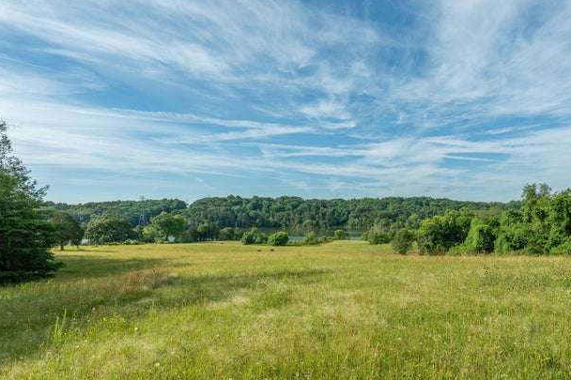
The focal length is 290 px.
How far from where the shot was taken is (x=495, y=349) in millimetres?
4485

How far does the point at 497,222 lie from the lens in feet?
115

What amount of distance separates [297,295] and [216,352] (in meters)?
5.49

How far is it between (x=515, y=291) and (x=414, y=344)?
6605 millimetres

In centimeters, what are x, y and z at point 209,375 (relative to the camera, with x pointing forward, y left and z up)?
(424, 116, -296)

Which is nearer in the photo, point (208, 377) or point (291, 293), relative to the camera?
point (208, 377)

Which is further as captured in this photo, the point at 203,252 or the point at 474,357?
the point at 203,252

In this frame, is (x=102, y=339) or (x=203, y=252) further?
(x=203, y=252)

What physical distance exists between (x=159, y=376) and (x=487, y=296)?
9329mm

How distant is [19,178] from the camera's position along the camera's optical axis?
28609 mm

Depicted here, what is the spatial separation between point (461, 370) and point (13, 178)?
2916 centimetres

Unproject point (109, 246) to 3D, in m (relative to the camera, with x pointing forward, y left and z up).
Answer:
(65.99, 38.41, -13.72)

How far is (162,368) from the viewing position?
4528 mm

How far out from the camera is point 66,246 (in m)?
61.5

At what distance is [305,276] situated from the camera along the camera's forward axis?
15.4m

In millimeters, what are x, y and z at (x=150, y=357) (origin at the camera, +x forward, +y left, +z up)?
(5090, 2432, -3132)

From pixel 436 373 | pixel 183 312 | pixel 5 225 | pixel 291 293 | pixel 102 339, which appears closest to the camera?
pixel 436 373

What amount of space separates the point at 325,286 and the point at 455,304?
5.37 meters

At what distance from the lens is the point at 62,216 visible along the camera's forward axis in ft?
193

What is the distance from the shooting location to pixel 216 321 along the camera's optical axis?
7.31 metres

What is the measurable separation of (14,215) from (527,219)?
4443cm

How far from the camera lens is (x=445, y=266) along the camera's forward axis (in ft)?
58.1

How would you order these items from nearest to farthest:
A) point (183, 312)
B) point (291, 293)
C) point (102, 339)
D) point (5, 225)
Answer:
point (102, 339)
point (183, 312)
point (291, 293)
point (5, 225)
